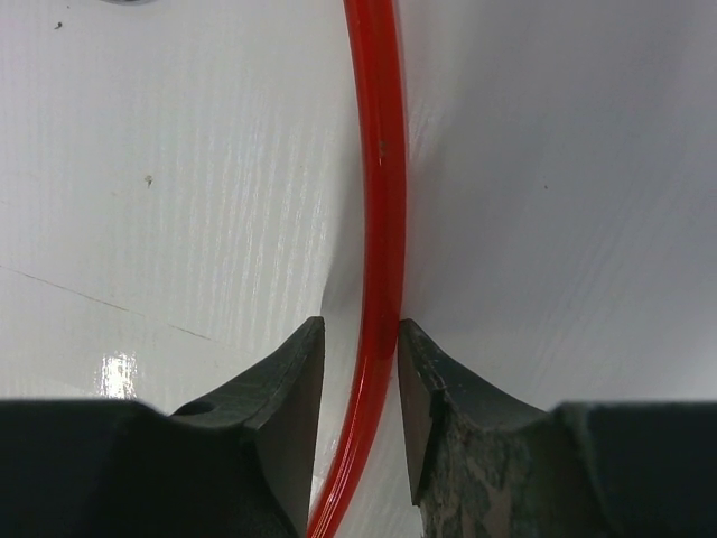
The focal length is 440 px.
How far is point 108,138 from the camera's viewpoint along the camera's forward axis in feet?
0.499

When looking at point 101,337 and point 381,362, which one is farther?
point 101,337

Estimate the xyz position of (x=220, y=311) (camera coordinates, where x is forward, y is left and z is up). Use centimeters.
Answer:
(16.5, 5.4, -1.4)

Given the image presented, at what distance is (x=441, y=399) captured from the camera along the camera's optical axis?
0.081m

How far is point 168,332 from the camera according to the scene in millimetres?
174

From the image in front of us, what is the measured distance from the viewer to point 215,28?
133 millimetres

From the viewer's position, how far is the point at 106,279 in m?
0.172

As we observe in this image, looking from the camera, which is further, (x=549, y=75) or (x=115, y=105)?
(x=115, y=105)

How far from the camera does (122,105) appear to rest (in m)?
0.147

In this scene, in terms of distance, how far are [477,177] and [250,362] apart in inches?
4.24

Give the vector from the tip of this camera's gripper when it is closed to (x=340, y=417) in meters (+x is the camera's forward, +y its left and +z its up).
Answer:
(0.020, 0.008, -0.037)

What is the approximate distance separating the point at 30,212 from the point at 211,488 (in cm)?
17.1

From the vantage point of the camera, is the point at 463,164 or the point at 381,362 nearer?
the point at 463,164

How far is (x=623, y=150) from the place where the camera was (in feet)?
0.395

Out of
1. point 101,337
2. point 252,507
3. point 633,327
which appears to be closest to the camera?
point 252,507

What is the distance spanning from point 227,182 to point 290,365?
77mm

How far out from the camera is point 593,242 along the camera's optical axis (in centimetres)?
13.0

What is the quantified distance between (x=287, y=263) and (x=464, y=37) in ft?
0.291

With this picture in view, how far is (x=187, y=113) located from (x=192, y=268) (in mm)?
54

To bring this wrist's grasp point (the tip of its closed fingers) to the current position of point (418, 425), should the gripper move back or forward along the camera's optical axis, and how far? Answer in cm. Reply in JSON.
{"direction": "back", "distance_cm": 5.8}

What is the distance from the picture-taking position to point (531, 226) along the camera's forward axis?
5.20 inches

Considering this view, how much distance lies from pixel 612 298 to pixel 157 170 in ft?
0.511

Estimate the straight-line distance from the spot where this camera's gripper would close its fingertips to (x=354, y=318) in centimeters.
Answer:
0.6

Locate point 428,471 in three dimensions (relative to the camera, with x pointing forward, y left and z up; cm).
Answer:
(7.8, -1.2, -3.5)

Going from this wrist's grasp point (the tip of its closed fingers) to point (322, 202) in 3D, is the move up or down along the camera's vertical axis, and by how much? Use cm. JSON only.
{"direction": "up", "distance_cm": 4.2}

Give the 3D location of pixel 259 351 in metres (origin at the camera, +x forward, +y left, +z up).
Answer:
(0.168, 0.039, -0.030)

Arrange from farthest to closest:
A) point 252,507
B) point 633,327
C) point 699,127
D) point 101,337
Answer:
point 101,337, point 633,327, point 699,127, point 252,507
